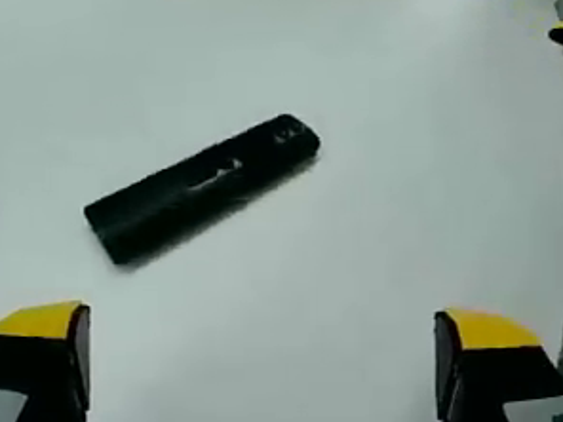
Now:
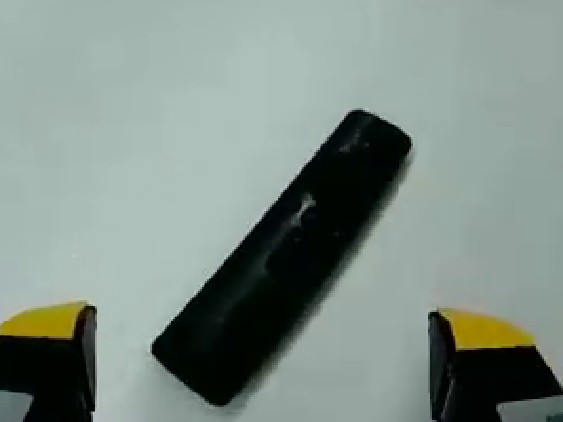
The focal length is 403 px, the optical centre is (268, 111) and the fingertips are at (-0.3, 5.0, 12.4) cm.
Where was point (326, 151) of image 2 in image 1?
[256, 132]
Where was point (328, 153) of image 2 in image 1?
[256, 134]
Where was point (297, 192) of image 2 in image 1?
[224, 150]
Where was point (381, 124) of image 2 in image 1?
[302, 127]
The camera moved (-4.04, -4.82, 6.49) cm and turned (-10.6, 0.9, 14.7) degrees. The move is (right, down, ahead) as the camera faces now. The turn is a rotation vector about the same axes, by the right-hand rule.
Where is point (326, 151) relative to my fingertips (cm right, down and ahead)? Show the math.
Same point in image 1: (256, 132)
Lens distortion: small
Corrected for the turn = (256, 132) rotated by (10.6, -0.9, -14.7) degrees = (246, 61)
Parallax in y = 61 - 151 = -90 px
Pixels from centre = 61 - 111 = -50 px
Depth = (focal length · move down - pixels from centre · move ahead) / parallax = (403 · (-4.82) - (-50) · 6.49) / (-90) = (-1942.46 - (-324.5)) / (-90) = -1617.96 / (-90) = 18.0 cm
Right of the camera = (x - centre x) · depth / focal length = (326 - 268) · 18.0 / 403 = 2.6 cm
Down from the camera = (y - centre y) · depth / focal length = (151 - 111) · 18.0 / 403 = 1.8 cm
Offset = (right, down, depth) - fingertips = (2.6, 1.8, 18.0) - (-0.3, 5.0, 12.4) = (2.9, -3.2, 5.6) cm
Between the fingers? no
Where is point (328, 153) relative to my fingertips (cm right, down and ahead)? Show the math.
Same point in image 1: (256, 134)
Lens distortion: small
Corrected for the turn = (256, 134) rotated by (10.6, -0.9, -14.7) degrees = (246, 63)
Parallax in y = 63 - 153 = -90 px
Pixels from centre = 63 - 111 = -48 px
Depth = (focal length · move down - pixels from centre · move ahead) / parallax = (403 · (-4.82) - (-48) · 6.49) / (-90) = (-1942.46 - (-311.52)) / (-90) = -1630.94 / (-90) = 18.1 cm
Right of the camera = (x - centre x) · depth / focal length = (328 - 268) · 18.1 / 403 = 2.7 cm
Down from the camera = (y - centre y) · depth / focal length = (153 - 111) · 18.1 / 403 = 1.9 cm
Offset = (right, down, depth) - fingertips = (2.7, 1.9, 18.1) - (-0.3, 5.0, 12.4) = (3.0, -3.1, 5.7) cm
Between the fingers? no
